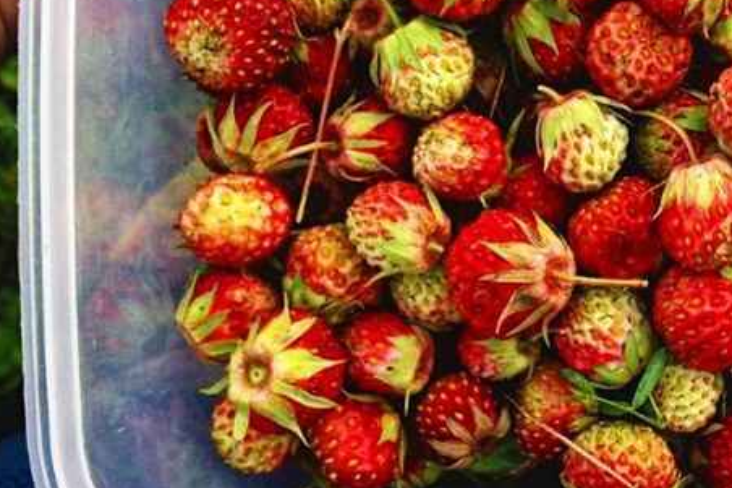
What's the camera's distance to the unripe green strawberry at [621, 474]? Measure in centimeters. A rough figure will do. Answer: approx. 27 cm
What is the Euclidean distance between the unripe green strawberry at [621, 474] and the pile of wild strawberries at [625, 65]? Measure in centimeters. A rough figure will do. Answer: approx. 5 cm
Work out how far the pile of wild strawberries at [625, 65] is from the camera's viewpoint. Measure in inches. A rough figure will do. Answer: approx. 11 in
